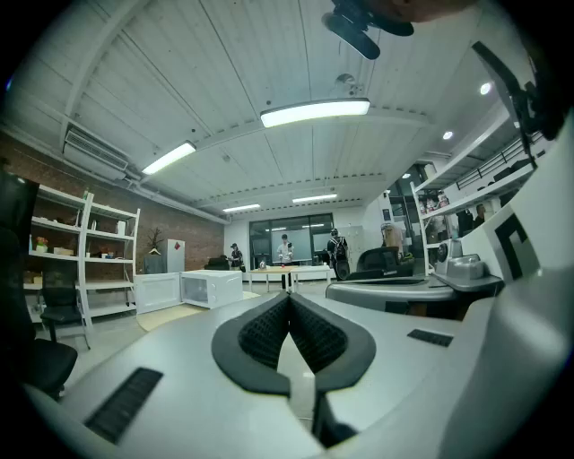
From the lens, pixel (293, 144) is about 2.099 metres away.
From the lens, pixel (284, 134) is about 1.876 metres away.
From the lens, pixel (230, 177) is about 2.918 metres away.
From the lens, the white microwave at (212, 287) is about 0.761 metres away.
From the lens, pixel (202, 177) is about 2.710 metres away.
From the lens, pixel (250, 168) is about 2.655 metres away.
